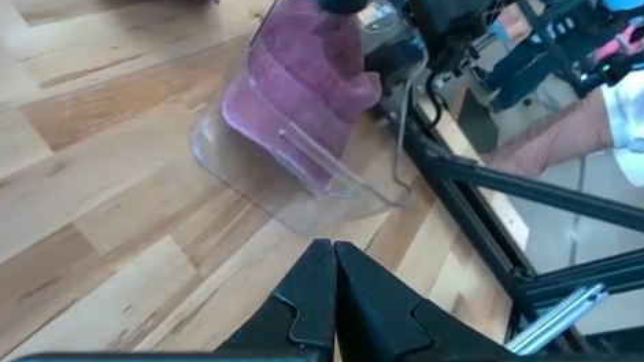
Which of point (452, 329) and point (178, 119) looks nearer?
point (452, 329)

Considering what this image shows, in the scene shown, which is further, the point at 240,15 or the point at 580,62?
the point at 580,62

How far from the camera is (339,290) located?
87mm

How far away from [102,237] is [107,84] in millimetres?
126

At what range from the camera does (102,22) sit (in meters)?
0.357

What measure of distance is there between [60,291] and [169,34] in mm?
248

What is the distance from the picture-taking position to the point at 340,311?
90 millimetres

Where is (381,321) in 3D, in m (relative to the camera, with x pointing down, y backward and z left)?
(0.022, -0.068, -0.009)

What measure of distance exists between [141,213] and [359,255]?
25.7 centimetres

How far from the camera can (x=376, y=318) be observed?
69 millimetres

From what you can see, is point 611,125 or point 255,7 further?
point 611,125

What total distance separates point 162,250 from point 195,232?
3.1 cm

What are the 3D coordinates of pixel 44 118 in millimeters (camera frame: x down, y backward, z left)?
(-43, -293, 190)

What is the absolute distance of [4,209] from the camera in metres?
0.255

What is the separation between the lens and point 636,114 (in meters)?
1.759

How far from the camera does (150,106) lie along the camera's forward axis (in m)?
0.356

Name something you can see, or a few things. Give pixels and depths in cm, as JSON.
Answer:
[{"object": "pink bin", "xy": [296, 100], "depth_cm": 36.6}]

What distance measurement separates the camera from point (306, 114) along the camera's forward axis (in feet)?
1.222
